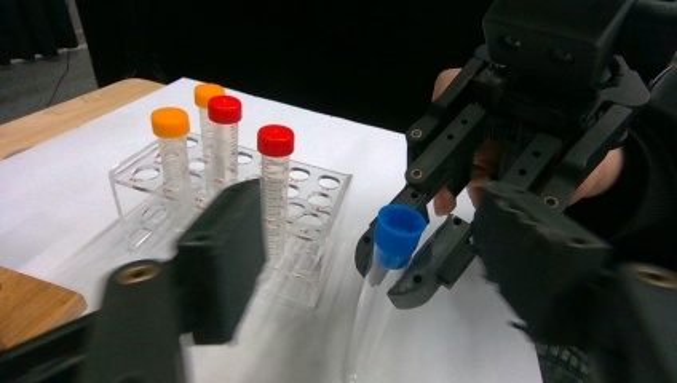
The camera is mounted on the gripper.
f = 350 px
the red cap at pixel (275, 134) is the destination; in depth from the camera, the blue-capped tube at pixel (401, 221) goes farther
from the camera's view, the blue-capped tube at pixel (401, 221) is, relative to the red cap at pixel (275, 134), on the right.
In this shot, the vertical image direction of the blue-capped tube at pixel (401, 221) with respect to the red cap at pixel (275, 134) is down.
